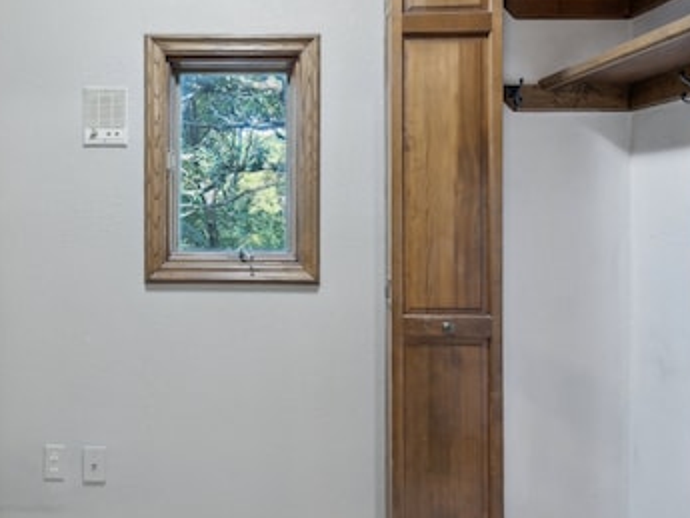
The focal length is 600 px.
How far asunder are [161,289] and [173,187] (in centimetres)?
40

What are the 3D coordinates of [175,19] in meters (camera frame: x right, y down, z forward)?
(-0.64, -0.90, 2.13)

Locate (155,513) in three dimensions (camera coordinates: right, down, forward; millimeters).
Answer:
(-725, 957, 2214)

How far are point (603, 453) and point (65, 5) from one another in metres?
2.61

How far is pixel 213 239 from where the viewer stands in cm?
233

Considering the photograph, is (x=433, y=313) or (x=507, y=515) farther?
(x=507, y=515)

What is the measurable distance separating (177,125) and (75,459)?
4.39 ft

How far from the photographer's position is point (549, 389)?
242cm

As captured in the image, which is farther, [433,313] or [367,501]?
[367,501]

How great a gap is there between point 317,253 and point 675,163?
1.22 meters

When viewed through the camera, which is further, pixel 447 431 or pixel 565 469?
pixel 565 469

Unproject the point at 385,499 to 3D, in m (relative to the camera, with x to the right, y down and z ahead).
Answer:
(0.12, 0.88, 2.32)

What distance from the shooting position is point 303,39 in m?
2.20

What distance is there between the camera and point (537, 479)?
2438mm

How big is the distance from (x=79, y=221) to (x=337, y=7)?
126cm

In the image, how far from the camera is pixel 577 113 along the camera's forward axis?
7.73ft

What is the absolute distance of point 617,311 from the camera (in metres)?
2.44

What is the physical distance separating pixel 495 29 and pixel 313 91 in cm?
67

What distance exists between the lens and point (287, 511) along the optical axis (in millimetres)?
2297

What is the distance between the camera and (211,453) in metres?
2.25

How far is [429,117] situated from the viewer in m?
1.87
